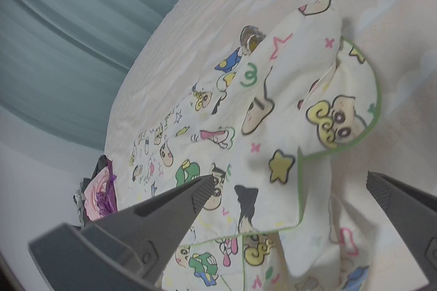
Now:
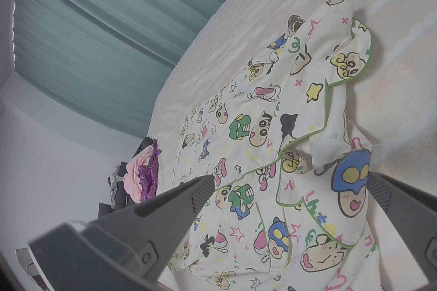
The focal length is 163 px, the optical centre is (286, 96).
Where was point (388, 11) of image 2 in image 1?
[385, 25]
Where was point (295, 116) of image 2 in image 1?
[255, 191]
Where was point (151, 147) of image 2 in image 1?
[106, 169]
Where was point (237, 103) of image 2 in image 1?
[181, 144]
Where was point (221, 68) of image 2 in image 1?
[168, 85]
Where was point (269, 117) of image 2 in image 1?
[221, 173]
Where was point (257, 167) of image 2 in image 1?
[215, 236]
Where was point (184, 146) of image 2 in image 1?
[133, 178]
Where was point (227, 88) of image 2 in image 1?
[171, 116]
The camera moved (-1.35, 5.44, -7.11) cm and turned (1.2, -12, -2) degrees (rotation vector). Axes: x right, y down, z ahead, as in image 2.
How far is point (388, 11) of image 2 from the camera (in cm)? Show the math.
Match in image 1: (385, 25)
Lens distortion: too large to triangulate
Estimated depth ≈ 18.7 cm
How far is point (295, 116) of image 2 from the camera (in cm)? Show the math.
Match in image 1: (255, 191)
Lens distortion: too large to triangulate
Estimated depth ≈ 18.7 cm
